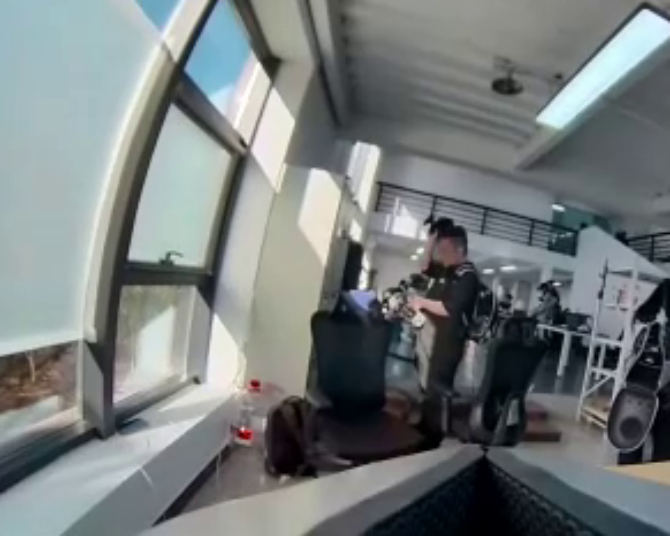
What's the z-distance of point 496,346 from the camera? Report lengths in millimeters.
1617
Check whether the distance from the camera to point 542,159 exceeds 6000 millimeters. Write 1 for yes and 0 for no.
0
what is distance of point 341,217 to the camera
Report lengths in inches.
92.1
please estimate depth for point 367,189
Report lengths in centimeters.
509.6
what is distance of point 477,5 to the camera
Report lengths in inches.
61.6
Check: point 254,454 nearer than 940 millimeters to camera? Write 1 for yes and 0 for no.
0
